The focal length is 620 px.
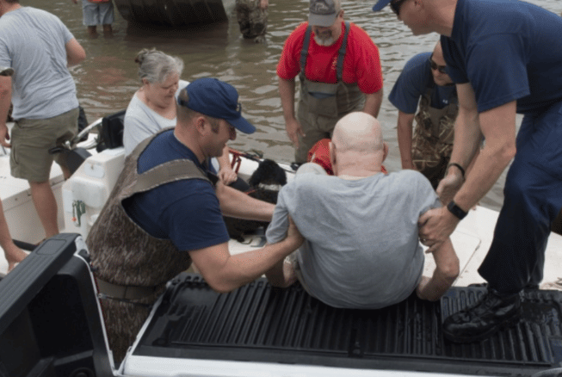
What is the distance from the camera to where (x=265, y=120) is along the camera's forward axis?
8.37 m

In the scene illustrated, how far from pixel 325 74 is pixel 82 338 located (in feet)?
10.3

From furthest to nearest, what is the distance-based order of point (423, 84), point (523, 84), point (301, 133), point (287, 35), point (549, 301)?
point (287, 35) → point (301, 133) → point (423, 84) → point (549, 301) → point (523, 84)

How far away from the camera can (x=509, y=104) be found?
2.17 m

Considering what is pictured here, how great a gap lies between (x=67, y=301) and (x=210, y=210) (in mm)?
575

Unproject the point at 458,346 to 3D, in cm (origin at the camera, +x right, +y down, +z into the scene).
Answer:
(70, 63, 241)

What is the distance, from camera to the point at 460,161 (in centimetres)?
282

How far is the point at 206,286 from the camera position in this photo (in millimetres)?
2893

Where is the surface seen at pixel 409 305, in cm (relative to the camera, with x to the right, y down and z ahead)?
(57, 52, 270)

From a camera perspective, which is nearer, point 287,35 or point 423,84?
point 423,84

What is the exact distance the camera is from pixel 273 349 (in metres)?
2.43

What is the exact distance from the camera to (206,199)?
235 cm

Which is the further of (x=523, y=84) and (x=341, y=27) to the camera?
(x=341, y=27)

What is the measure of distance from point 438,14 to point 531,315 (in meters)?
1.32

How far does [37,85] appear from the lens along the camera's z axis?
15.0ft

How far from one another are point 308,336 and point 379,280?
1.21ft

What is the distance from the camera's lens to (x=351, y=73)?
4778mm

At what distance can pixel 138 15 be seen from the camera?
11.9 metres

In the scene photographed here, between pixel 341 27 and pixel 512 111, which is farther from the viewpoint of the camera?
pixel 341 27

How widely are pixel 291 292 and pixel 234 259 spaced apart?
0.52m

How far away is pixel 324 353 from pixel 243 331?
0.37 metres

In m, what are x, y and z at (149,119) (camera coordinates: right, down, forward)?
(-0.83, -0.44, 4.08)

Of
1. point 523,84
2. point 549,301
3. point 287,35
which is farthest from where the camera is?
point 287,35
